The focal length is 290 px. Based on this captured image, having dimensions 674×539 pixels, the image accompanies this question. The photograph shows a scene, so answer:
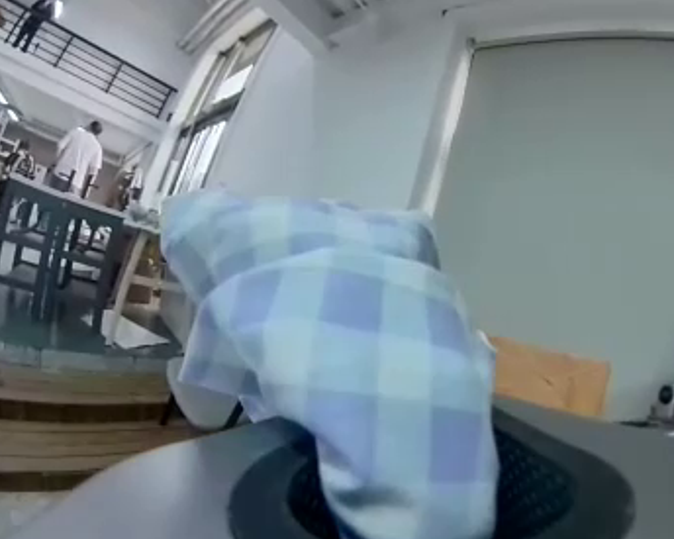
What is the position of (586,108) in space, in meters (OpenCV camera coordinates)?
(1.093, -0.737, 0.901)

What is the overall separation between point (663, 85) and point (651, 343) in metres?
1.188

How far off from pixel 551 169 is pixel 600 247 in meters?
0.409

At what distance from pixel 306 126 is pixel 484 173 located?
1.283 meters

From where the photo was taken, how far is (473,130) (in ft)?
4.212

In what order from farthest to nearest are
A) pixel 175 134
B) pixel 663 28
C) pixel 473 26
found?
1. pixel 175 134
2. pixel 473 26
3. pixel 663 28

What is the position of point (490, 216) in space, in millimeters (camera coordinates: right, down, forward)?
(667, -231, 1157)

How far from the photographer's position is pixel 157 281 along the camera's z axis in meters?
1.859

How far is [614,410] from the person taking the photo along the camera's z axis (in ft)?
2.347

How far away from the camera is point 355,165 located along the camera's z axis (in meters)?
1.536

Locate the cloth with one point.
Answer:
[349, 371]

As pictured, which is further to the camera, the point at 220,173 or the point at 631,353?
the point at 220,173

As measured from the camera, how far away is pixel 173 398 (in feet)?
5.166

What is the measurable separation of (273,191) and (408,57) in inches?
48.04

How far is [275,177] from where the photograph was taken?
2.046 metres

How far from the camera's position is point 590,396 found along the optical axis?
0.648 meters

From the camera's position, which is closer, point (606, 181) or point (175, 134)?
point (606, 181)

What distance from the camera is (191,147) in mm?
4778
